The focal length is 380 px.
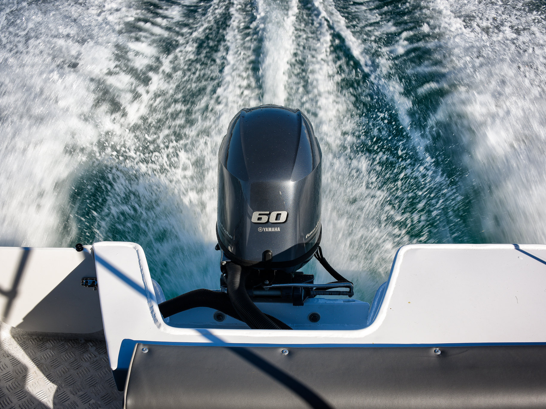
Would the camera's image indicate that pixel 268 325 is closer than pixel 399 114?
Yes

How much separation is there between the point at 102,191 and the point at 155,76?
1051mm

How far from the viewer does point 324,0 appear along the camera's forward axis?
342 centimetres

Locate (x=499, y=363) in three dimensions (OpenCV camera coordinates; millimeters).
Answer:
(574, 404, 960)

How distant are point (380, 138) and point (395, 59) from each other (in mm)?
828

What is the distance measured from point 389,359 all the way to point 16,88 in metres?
3.10

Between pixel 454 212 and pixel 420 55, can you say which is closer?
pixel 454 212

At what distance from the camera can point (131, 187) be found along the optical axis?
7.79 feet

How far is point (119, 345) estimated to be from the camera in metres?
1.07

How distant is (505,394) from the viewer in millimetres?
919

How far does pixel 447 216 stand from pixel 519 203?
1.60 feet

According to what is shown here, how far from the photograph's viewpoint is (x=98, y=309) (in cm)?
156

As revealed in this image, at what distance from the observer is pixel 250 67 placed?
2.90 metres

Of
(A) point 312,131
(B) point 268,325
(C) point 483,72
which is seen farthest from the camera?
(C) point 483,72

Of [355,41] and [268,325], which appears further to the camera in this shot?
[355,41]

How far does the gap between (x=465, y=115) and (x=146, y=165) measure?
7.47 ft

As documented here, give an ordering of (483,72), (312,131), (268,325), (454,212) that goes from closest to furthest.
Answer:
(268,325) → (312,131) → (454,212) → (483,72)

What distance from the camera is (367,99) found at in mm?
2807

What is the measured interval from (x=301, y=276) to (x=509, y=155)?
1.95m

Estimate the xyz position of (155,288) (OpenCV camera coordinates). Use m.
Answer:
(-0.42, 0.30, 1.33)

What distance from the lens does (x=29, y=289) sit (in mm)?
1503

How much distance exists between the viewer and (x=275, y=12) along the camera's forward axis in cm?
325

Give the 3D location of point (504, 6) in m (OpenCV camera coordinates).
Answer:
(2.04, -1.75, 3.34)
